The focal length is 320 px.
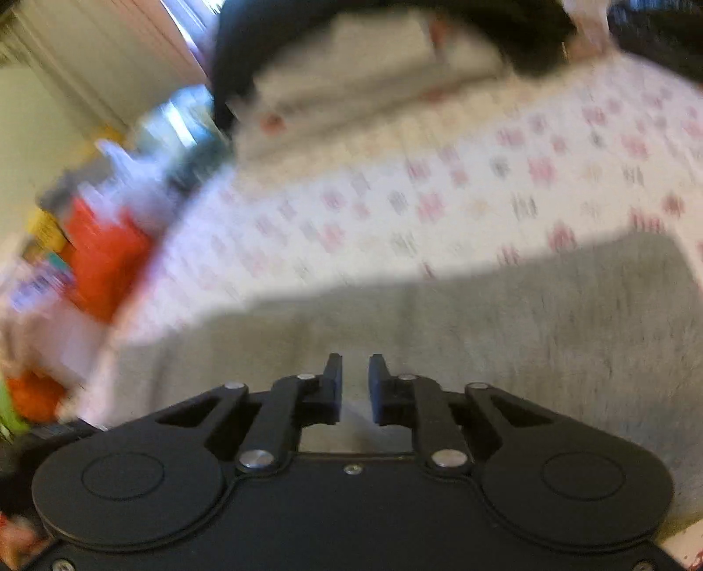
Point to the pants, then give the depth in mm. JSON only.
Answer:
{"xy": [505, 325], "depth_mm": 164}

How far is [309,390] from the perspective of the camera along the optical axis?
9.2 cm

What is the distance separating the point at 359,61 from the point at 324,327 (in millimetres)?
381

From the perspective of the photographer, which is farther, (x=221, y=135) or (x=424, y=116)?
(x=221, y=135)

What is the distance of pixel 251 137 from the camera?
0.581m

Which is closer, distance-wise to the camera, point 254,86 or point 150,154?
point 254,86

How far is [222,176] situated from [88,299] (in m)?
0.447

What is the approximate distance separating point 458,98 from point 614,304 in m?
0.393

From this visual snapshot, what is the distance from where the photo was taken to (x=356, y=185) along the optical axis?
15.02 inches

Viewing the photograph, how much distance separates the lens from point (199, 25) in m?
0.945

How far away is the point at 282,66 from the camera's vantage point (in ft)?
1.397

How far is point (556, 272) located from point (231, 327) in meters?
0.274

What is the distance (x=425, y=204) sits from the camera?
11.71 inches

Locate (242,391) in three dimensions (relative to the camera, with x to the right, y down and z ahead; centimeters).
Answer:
(-3.1, 2.9, 8.3)

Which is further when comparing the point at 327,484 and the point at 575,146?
the point at 575,146

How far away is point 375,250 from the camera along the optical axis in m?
0.296

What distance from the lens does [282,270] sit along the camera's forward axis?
346 mm

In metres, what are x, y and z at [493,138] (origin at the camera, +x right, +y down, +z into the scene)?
(0.151, -0.161, 0.309)
